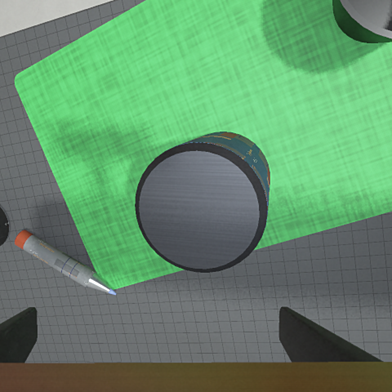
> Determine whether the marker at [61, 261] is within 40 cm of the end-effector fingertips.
yes
